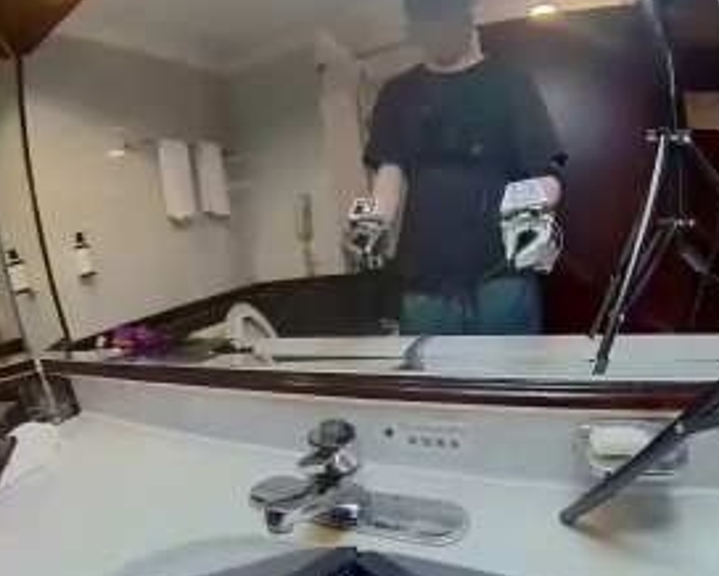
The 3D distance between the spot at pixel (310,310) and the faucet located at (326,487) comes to 173 cm.
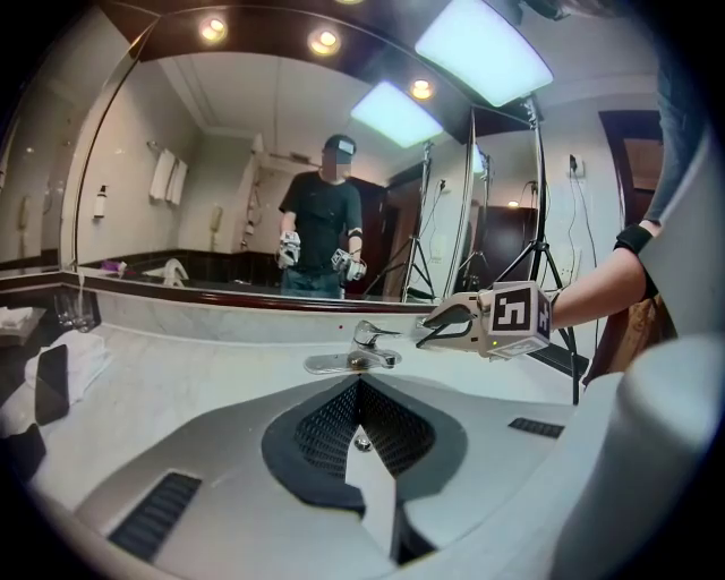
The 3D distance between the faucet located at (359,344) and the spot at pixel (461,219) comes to 96 cm.
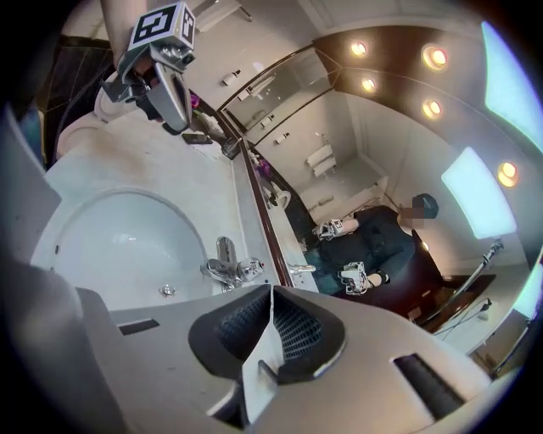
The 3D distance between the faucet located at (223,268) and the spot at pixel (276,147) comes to 140 cm.
